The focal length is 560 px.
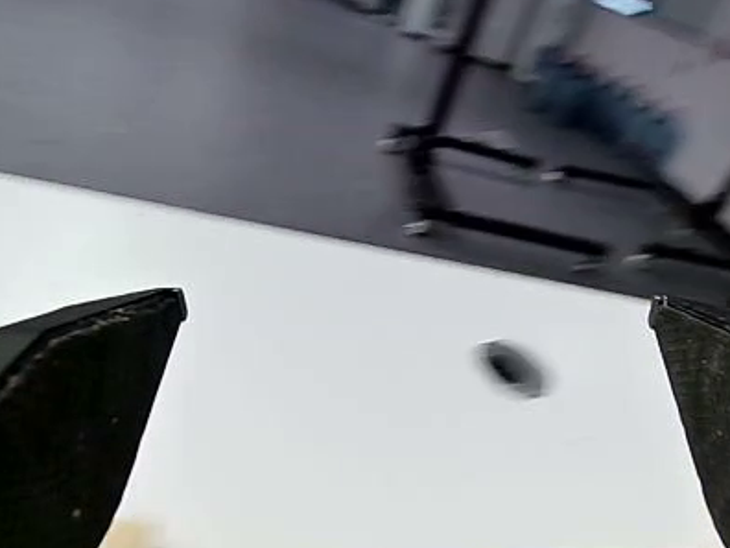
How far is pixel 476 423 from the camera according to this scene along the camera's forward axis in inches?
13.77

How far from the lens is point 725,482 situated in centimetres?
7.0

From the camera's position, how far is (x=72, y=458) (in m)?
0.074

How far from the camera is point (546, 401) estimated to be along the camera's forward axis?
384mm

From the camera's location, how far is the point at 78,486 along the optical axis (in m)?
0.077

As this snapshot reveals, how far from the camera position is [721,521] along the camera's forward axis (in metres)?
0.071

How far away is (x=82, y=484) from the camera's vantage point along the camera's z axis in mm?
78
